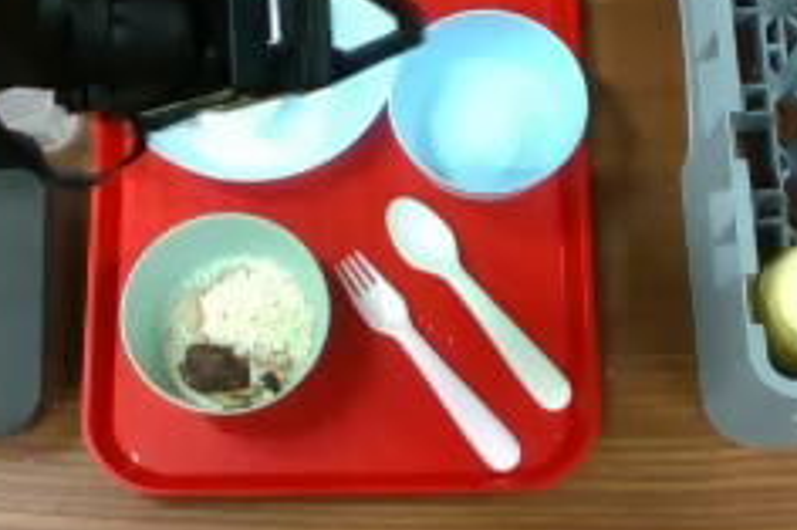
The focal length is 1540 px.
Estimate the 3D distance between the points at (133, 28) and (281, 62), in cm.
5.7
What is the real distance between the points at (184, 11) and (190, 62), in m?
0.02
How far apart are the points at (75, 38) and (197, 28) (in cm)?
5.2
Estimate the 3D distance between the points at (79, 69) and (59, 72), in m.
0.008
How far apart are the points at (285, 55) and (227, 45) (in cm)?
2.2
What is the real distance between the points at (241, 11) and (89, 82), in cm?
6.3
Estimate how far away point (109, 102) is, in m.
0.64
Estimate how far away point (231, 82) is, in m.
0.58
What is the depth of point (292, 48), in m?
0.58
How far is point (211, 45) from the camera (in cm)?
58.5
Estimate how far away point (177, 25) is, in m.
0.58
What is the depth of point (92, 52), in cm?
56.7
